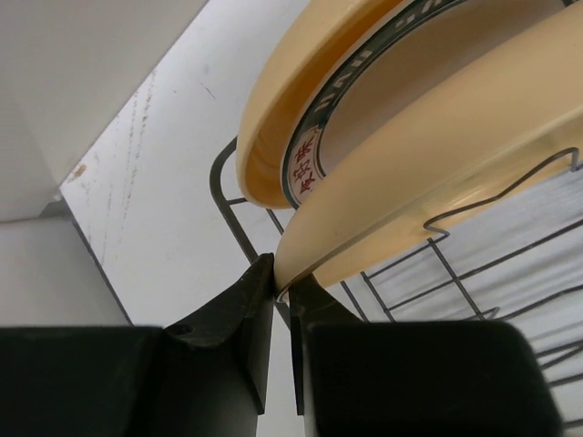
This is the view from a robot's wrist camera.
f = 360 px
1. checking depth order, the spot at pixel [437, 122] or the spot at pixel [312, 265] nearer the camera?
The nearer one is the spot at pixel [437, 122].
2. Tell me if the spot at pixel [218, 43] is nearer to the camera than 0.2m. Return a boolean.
false
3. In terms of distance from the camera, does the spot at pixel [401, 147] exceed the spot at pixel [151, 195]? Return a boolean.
false
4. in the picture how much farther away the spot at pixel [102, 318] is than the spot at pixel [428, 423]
Depth difference is 0.537m.
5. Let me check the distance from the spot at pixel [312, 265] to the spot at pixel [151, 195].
The distance is about 0.362m.
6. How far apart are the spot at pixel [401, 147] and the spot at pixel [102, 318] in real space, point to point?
About 0.608m apart.
